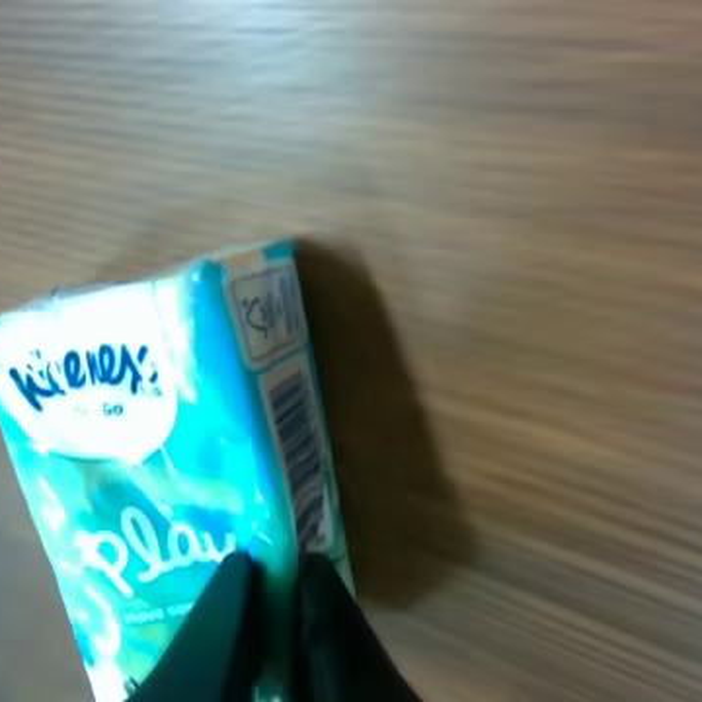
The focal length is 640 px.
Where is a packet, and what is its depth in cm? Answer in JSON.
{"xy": [151, 373], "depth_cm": 8.3}
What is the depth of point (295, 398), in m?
0.089
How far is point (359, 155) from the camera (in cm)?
8.5
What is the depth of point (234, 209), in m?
0.098
